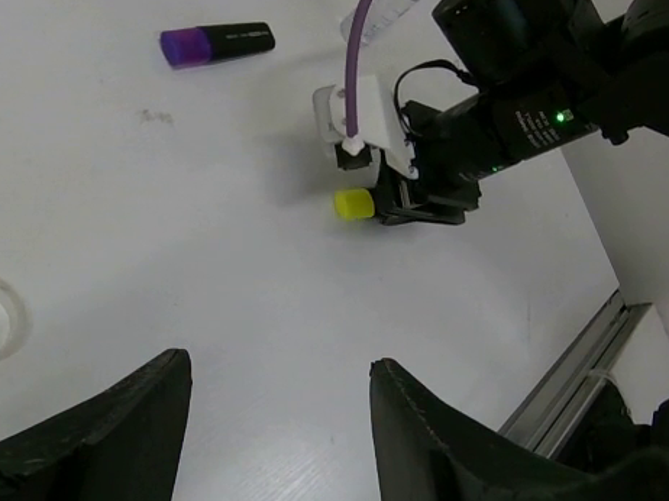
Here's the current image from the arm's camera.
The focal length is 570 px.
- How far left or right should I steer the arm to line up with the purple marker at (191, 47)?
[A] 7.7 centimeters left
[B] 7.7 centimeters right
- A
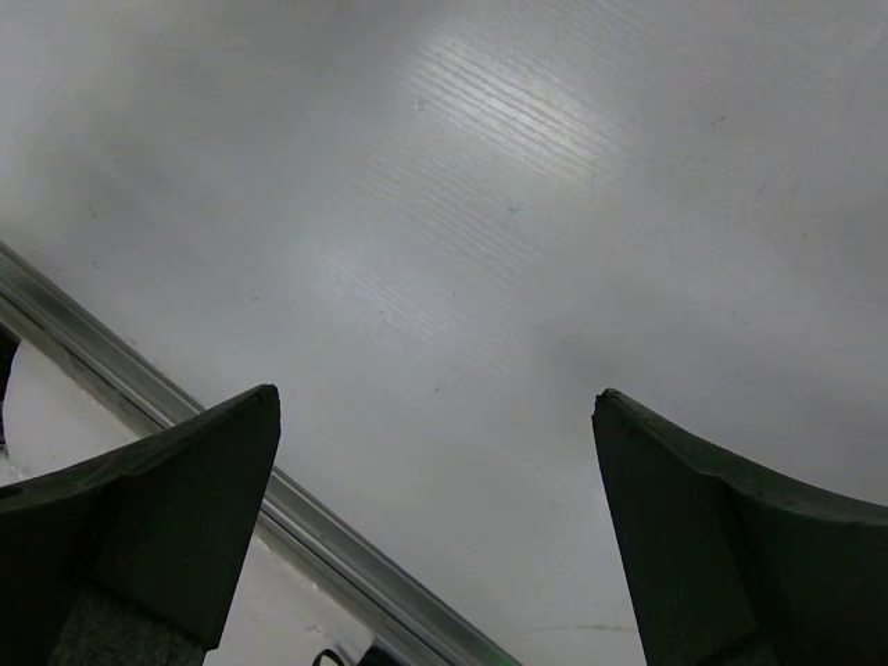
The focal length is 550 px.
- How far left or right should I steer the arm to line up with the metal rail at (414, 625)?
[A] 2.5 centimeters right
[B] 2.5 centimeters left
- B
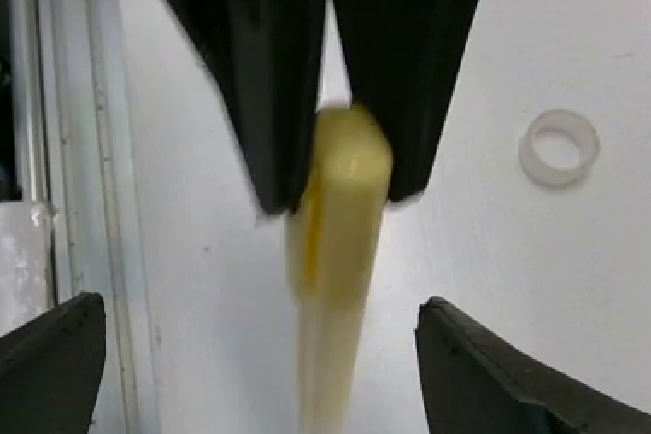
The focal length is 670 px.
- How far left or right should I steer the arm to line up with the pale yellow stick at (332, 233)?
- 1.5 centimeters right.
